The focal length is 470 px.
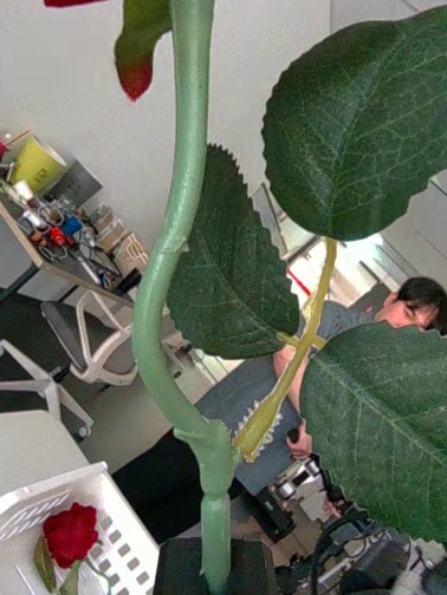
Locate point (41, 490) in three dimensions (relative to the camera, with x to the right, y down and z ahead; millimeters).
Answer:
(-231, 247, 574)

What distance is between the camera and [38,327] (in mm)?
3041

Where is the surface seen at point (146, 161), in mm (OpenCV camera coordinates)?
(-480, -844, 2913)

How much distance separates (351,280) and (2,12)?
5.098 metres

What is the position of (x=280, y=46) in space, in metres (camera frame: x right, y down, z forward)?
(0.351, -1.541, 2.913)

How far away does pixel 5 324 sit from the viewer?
270.6 centimetres

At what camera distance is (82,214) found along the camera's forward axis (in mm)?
2793

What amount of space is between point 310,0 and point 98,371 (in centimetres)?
243.4

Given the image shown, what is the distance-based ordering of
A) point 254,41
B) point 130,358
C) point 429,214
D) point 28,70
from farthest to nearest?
point 429,214
point 254,41
point 130,358
point 28,70

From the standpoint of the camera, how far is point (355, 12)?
9.281 ft

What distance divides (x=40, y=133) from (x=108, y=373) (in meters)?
1.209

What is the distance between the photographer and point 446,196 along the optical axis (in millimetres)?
3426

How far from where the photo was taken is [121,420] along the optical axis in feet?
10.393

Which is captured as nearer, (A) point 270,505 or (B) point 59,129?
(B) point 59,129

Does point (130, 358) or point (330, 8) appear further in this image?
point (330, 8)

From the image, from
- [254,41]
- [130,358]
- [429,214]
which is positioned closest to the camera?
[130,358]

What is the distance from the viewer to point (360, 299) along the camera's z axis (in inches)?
237.91

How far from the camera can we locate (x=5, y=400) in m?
2.145

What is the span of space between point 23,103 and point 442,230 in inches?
126.07

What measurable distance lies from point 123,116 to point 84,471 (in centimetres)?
224.6

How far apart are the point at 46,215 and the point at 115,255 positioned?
0.702 meters

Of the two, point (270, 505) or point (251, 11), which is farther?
point (270, 505)

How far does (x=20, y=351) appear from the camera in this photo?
2.636m
